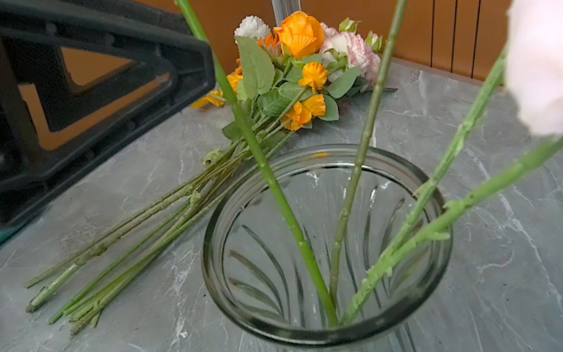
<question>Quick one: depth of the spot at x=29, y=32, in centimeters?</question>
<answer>The spot at x=29, y=32 sits about 12 cm away.</answer>
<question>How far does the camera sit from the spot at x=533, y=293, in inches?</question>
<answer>I'd say 14 in.</answer>
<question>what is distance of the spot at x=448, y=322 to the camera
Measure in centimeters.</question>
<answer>It's about 35 cm away.</answer>
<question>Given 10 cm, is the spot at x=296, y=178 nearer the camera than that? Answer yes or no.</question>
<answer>No</answer>
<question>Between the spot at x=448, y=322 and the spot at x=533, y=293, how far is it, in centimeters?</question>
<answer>Around 8 cm.</answer>
